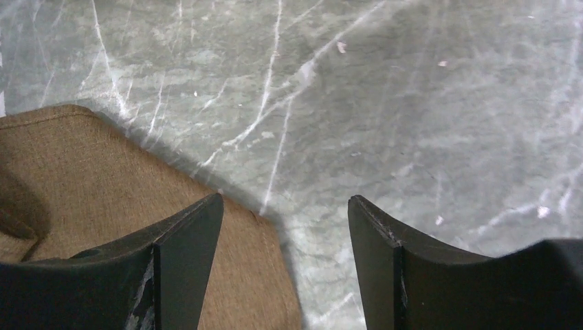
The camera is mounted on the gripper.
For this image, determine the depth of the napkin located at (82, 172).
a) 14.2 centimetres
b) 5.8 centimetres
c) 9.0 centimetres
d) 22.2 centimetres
d
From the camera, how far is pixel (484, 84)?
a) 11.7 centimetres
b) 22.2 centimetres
b
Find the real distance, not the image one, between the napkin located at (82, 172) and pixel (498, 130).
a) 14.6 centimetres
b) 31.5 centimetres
b
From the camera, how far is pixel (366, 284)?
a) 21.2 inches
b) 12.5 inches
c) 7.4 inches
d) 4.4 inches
d
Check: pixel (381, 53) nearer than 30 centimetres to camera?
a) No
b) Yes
b
